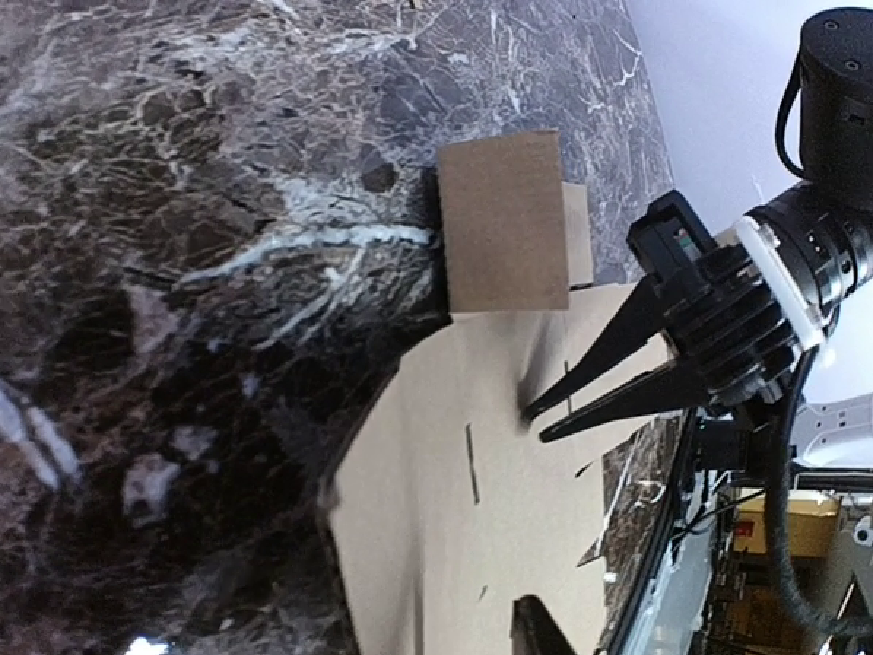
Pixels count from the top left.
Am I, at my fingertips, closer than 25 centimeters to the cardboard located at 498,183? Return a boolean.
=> true
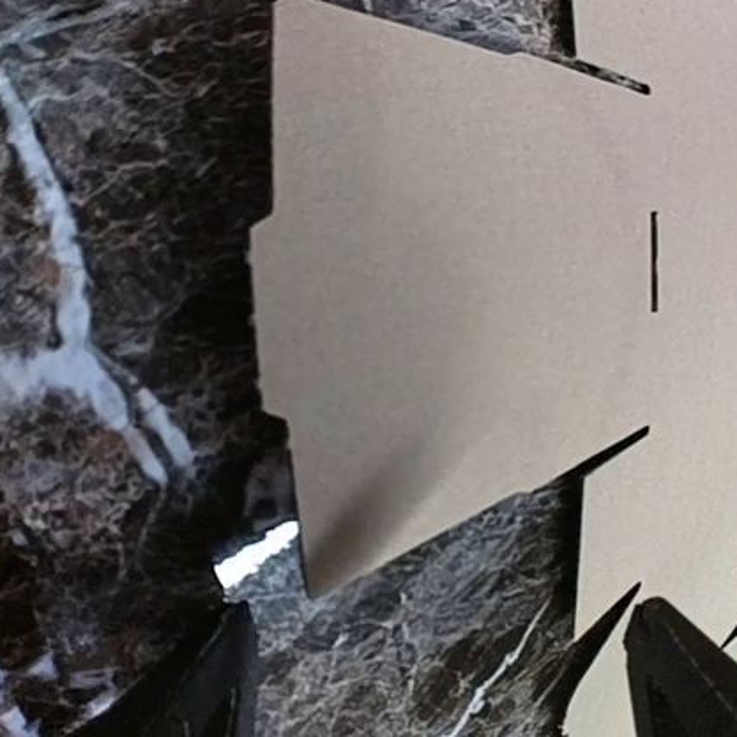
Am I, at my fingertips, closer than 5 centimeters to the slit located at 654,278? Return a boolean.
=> false
